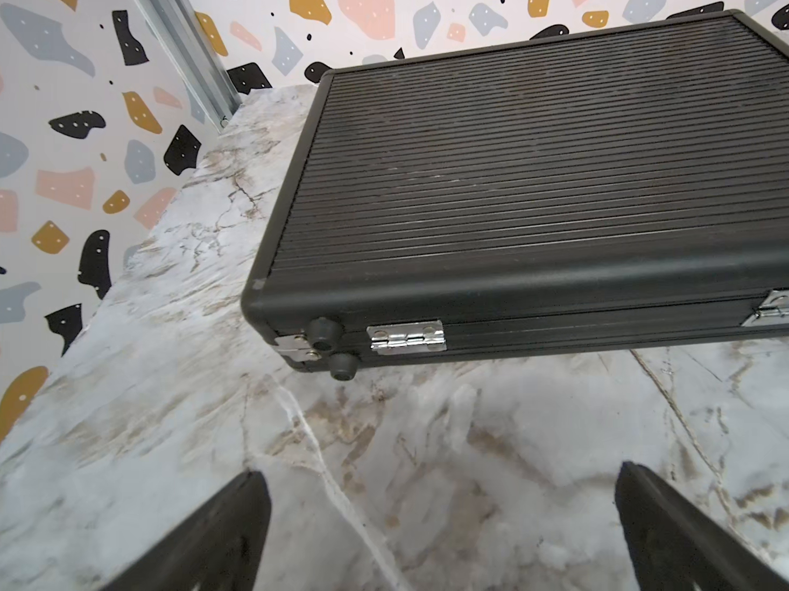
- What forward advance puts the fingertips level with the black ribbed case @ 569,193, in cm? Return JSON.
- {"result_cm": 9.7}
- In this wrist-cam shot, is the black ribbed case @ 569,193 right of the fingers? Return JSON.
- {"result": true}
